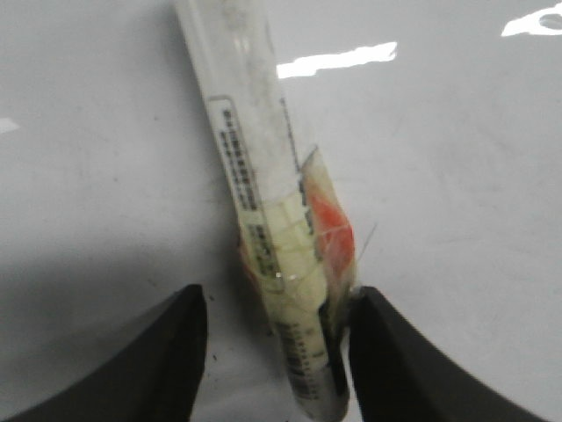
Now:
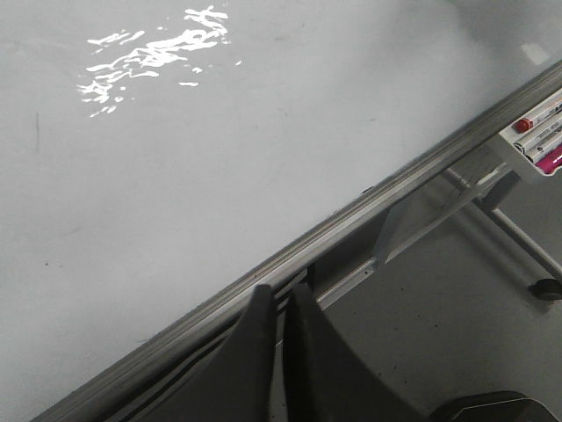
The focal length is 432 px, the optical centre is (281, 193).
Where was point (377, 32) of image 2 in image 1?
out of view
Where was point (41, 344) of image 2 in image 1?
out of view
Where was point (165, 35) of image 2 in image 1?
out of view
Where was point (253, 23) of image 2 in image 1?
out of view
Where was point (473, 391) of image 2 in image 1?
out of view
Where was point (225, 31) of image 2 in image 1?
out of view
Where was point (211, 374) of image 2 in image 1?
on the gripper
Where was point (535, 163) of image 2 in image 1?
out of view
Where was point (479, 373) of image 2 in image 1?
out of view
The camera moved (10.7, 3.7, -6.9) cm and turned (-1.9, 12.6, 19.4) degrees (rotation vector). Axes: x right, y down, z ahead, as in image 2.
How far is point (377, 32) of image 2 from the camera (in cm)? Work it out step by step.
Match in image 1: out of view, so can't triangulate
Estimated depth ≈ 25.7 cm
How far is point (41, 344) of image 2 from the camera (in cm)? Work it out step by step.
Match in image 1: out of view, so can't triangulate
Estimated depth ≈ 21.8 cm
